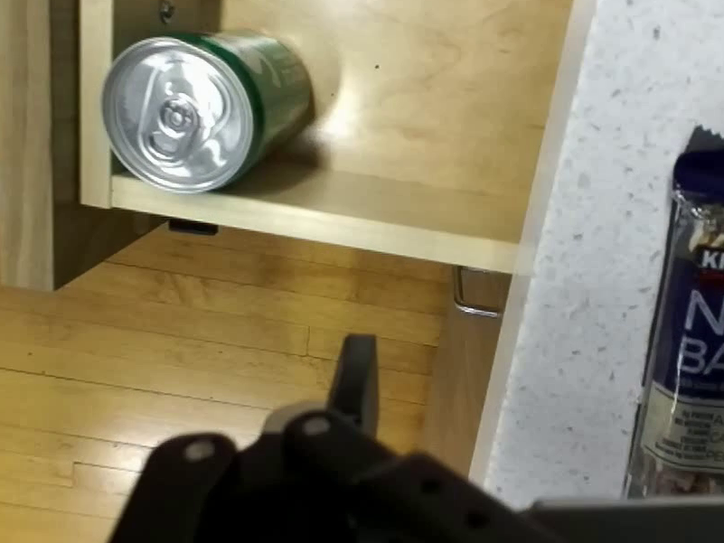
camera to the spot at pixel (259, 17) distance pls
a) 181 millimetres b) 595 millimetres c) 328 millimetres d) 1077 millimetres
c)
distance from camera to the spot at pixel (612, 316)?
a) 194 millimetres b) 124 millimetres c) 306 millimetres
a)
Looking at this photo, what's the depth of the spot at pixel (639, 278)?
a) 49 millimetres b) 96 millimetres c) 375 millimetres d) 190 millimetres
d)
